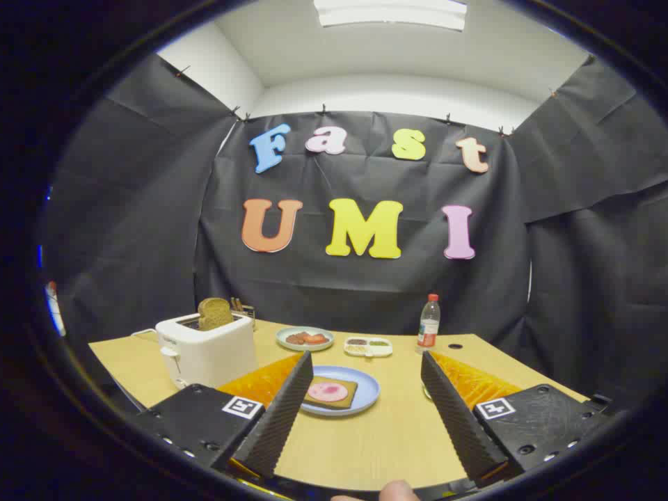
Along the viewing direction, how far away is the spot at [536, 228]?
Answer: 78.3 cm
Between the spot at [446, 395] and the spot at [477, 251], which is at greater depth?
Answer: The spot at [477, 251]
Please tell me the depth of the spot at [262, 333] as seen from the camera.
Answer: 79.3 cm
